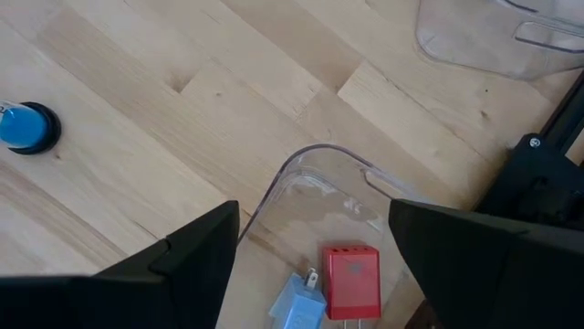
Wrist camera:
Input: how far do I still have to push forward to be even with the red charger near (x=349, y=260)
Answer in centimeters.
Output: 11.4 cm
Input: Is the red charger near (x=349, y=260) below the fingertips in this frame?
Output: yes
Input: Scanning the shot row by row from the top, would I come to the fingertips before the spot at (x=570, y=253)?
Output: yes
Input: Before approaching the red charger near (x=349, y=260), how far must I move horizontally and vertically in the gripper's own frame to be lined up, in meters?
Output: 0.040 m right, 0.112 m down
